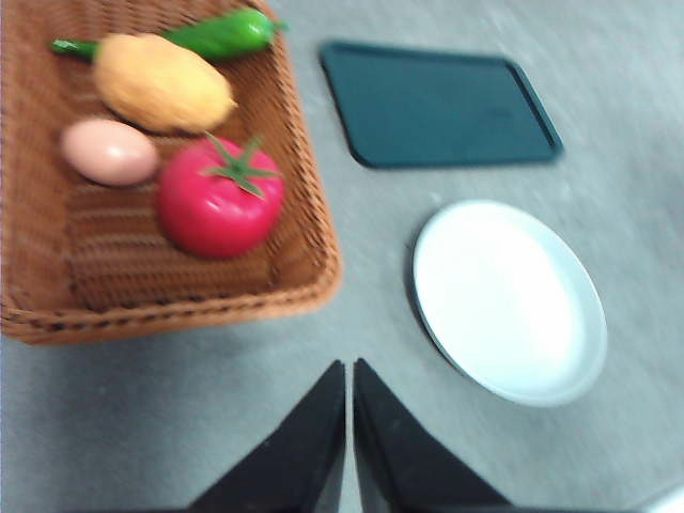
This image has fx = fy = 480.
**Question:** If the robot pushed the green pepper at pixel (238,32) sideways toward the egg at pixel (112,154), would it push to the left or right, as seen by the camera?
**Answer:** left

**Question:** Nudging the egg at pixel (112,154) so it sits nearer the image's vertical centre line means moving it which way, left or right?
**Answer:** right

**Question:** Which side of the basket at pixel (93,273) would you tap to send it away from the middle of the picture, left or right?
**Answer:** right

